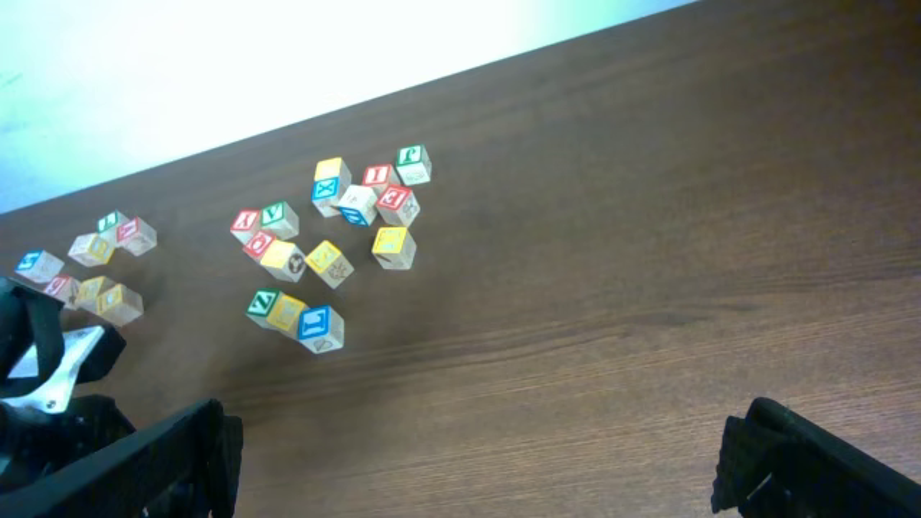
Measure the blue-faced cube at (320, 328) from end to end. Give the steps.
Real span ≈ 4.2 cm
Edge pixels: (320, 307), (320, 353)
Span in pixels = 353 - 307 = 46 px
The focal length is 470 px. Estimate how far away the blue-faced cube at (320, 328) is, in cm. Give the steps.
Depth = focal length * real span / span in pixels = 470 * 4.2 / 46 = 42.9 cm
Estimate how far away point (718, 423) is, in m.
0.319
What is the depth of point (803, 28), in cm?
51.6
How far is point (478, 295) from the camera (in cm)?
42.8
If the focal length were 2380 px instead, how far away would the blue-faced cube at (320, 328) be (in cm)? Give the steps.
Depth = focal length * real span / span in pixels = 2380 * 4.2 / 46 = 217.3 cm
